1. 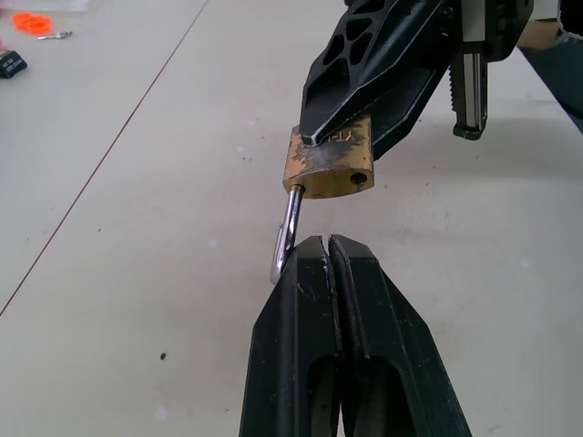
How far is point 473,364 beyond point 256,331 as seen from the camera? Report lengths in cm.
10.7 cm
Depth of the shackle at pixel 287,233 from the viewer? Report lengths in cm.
9.0 cm
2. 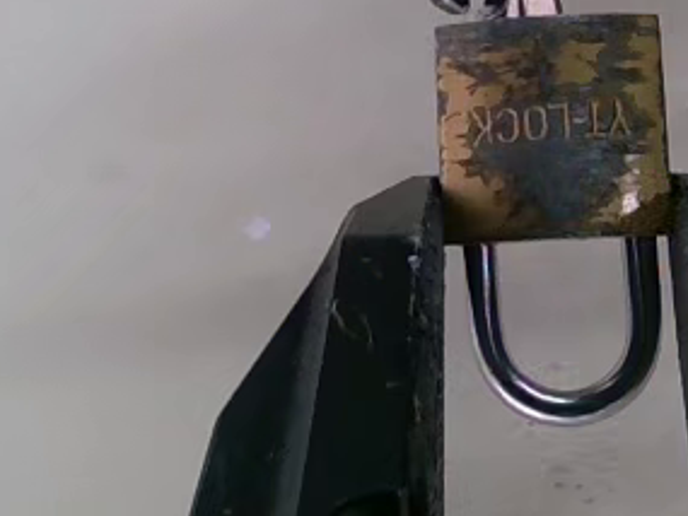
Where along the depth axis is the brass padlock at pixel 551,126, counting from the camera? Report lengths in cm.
9.3 cm
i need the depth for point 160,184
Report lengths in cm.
22.7 cm
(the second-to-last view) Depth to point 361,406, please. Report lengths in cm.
6.1 cm
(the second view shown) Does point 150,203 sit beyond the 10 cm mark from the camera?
Yes
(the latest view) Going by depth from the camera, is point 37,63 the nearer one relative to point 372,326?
No
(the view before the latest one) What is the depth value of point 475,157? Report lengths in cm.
27.0 cm
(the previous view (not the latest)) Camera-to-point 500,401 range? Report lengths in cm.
16.0 cm
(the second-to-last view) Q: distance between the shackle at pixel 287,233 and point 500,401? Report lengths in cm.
14.3 cm
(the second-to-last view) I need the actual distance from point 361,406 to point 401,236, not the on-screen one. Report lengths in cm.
17.2 cm
